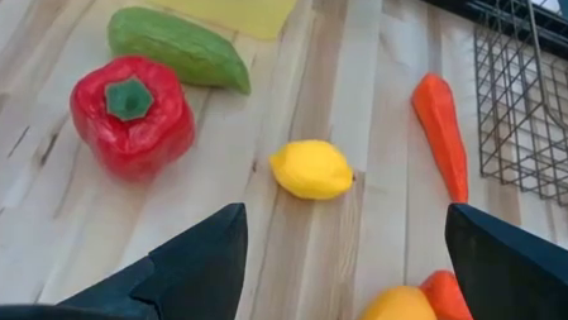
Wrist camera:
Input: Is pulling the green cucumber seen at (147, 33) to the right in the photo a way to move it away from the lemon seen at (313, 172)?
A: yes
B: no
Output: B
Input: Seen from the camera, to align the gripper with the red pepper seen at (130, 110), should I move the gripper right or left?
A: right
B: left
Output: B
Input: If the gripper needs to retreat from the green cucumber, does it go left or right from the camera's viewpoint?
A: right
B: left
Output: A
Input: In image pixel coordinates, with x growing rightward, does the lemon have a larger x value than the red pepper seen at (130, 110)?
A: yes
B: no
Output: A
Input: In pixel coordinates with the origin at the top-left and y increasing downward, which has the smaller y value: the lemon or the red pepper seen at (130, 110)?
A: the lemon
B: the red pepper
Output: B
